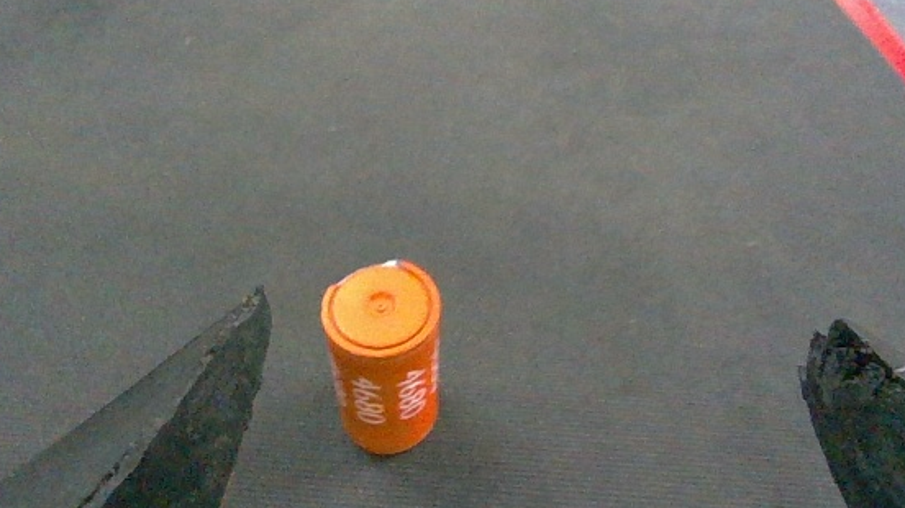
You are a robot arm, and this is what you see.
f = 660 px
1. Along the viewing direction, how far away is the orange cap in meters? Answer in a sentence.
Measured from the camera, the orange cap is 0.251 m away.
